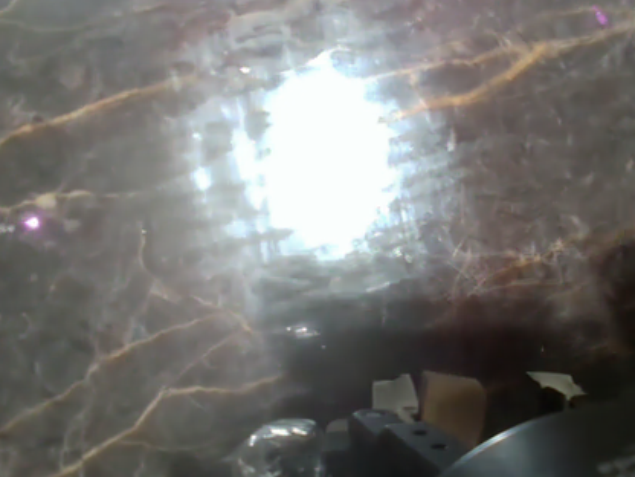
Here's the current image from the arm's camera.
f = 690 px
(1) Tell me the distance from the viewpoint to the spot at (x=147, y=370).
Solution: About 23.6 cm
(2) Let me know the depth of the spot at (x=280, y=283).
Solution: About 23.6 cm
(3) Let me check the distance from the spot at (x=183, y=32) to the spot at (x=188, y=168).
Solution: About 4.6 cm
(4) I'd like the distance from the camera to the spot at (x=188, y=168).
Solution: About 23.7 cm
